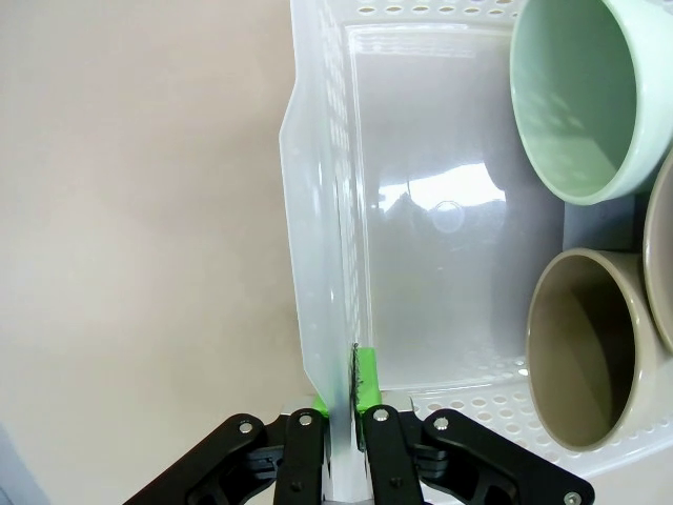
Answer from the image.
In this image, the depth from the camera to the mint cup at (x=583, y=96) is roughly 129 mm.
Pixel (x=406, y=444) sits 90 mm from the camera.
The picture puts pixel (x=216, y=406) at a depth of 221 mm.
